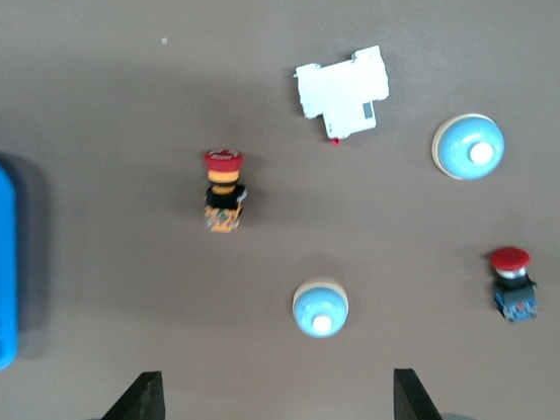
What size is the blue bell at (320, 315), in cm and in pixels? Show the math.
True size ≈ 6.3 cm
Edges: (320, 280), (320, 338)
Size in pixels = 338 - 280 = 58 px
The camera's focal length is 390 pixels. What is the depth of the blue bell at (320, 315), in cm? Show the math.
Distance = focal length * true size / size in pixels = 390 * 6.3 / 58 = 42.4 cm
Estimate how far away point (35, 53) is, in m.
0.366
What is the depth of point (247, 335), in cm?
47.5
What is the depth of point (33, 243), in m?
0.437
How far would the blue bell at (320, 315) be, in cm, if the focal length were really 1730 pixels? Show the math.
Distance = focal length * true size / size in pixels = 1730 * 6.3 / 58 = 187.9 cm
